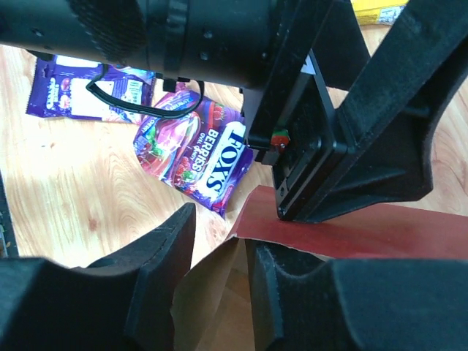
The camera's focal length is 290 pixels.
Is the pixel column number of the small yellow packet @ (x=381, y=14) higher than that of the image's centre column?
yes

After swapping the purple packet @ (x=195, y=153) with the small yellow packet @ (x=381, y=14), is the small yellow packet @ (x=381, y=14) on the right or left side of the purple packet @ (x=195, y=153), as seen by the camera?
left

